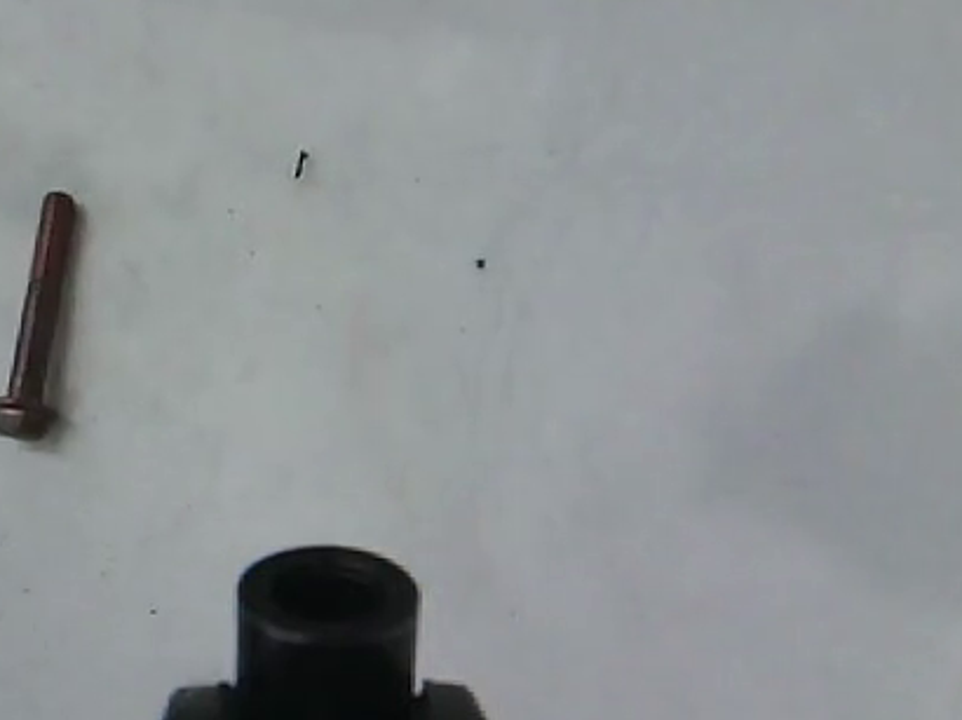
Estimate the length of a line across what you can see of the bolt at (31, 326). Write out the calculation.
Actual size ≈ 7.3 cm
Edge pixels: (20, 439), (45, 194)
Size in pixels = √((45 − 20)² + (439 − 194)²) = 246 px
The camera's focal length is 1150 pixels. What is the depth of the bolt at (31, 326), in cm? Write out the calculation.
Distance = focal length × actual size ÷ size in pixels = 1150 × 7.3 ÷ 246 = 34.1 cm
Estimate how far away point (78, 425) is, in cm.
33.2
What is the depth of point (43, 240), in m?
0.336
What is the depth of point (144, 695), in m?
0.315
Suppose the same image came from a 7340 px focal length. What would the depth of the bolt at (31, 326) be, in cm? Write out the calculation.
Distance = focal length × actual size ÷ size in pixels = 7340 × 7.3 ÷ 246 = 217.8 cm
